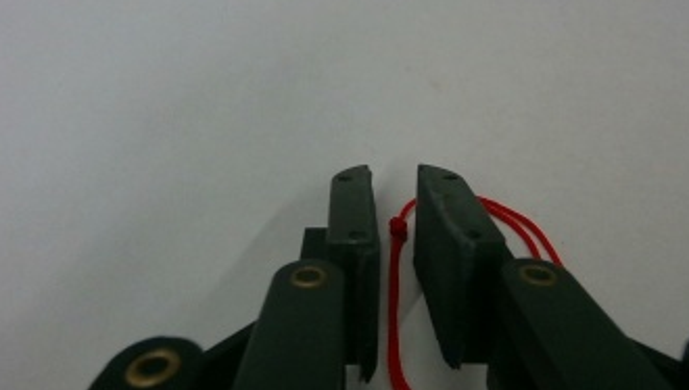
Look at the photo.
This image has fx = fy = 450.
[request] is the spot at [642, 270] closer than 22 centimeters to the camera
Answer yes or no.
[reply] yes
[request] I need the actual distance from the spot at [685, 330] to the spot at [642, 270], not the on-screen one. (Unit: cm) Reply in plain English.
[reply] A straight line from the spot at [685, 330] to the spot at [642, 270] would be 1.6 centimeters long.
[request] Of the spot at [318, 267] and the spot at [410, 124], which one is farther from the camera? Reply in plain English.
[reply] Of the spot at [410, 124] and the spot at [318, 267], the one with the larger depth is the spot at [410, 124].
[request] How far from the camera would you say the spot at [226, 38] is, in cm? Reply in plain English.
[reply] The spot at [226, 38] lies at roughly 14.3 centimeters from the camera.
[request] Is it the spot at [685, 330] or the spot at [224, 345] that's farther from the camera? Reply in plain English.
[reply] Seen from the camera, of the spot at [685, 330] and the spot at [224, 345] the further one is the spot at [685, 330].
[request] Guess how far the spot at [236, 209] is from the lens. (Unit: cm) Reply in plain English.
[reply] The estimated depth of the spot at [236, 209] from the camera is 11.9 centimeters.
[request] Between the spot at [226, 38] and the spot at [318, 267], what's the distance, in cm? Reply in plain English.
[reply] The straight-line distance between the spot at [226, 38] and the spot at [318, 267] is 10.2 centimeters.
